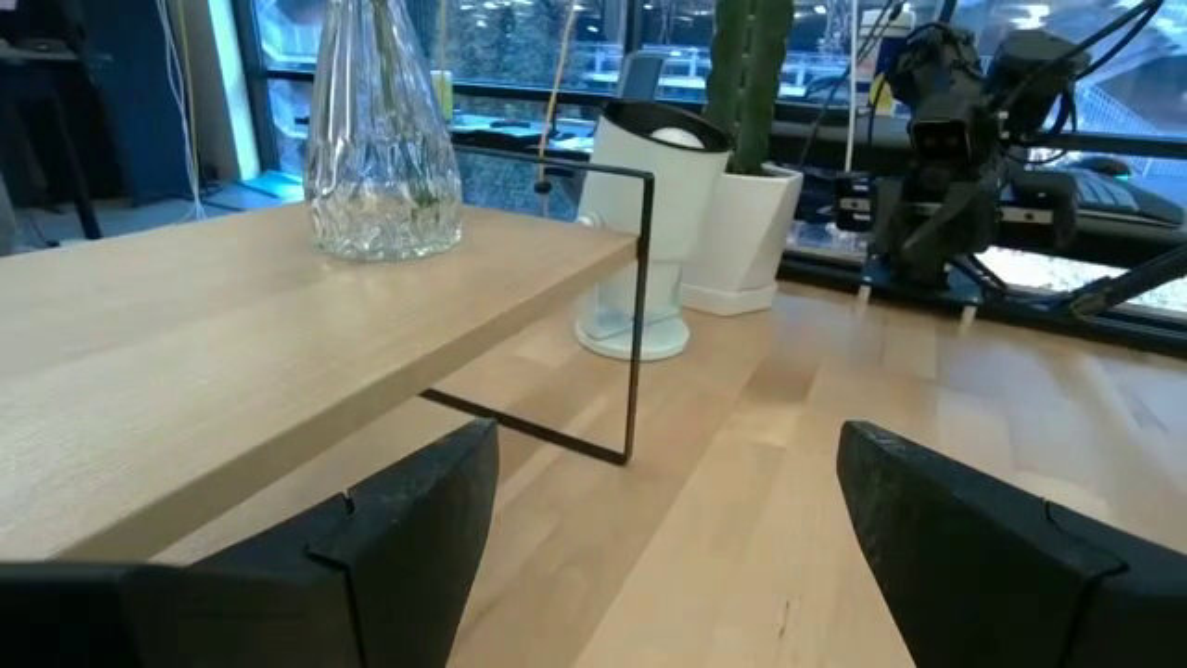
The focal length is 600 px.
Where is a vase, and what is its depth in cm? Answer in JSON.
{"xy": [381, 164], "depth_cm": 25.0}
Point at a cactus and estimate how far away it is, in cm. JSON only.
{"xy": [752, 30], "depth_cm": 53.3}
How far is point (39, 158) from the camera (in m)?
2.99
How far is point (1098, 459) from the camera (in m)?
0.42
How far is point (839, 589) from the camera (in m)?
0.30
